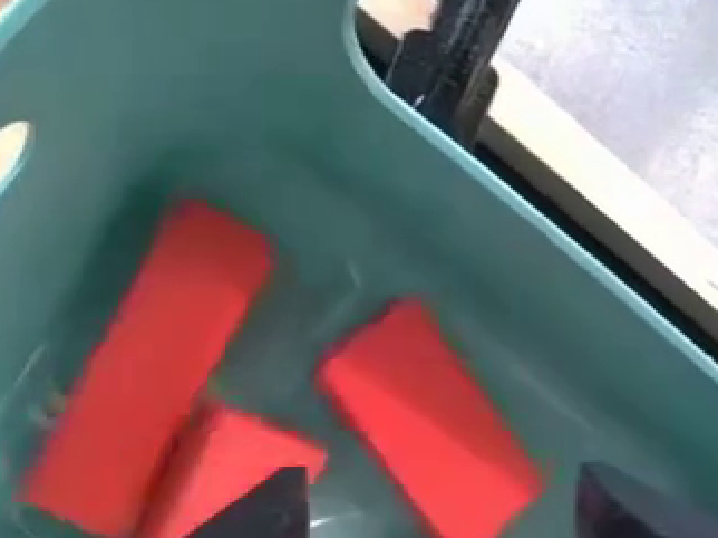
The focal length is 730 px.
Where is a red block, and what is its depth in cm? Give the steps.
Position in the image: (201, 277)
Edge pixels: (69, 521), (231, 218)
Span in pixels = sqrt((231 - 69)^2 + (521 - 218)^2) = 344 px
True span ≈ 7.6 cm
Distance from the camera = focal length * true span / span in pixels = 730 * 7.6 / 344 = 16.1 cm
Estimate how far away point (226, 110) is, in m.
0.154
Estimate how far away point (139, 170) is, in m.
0.161
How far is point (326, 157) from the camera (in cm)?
16.8
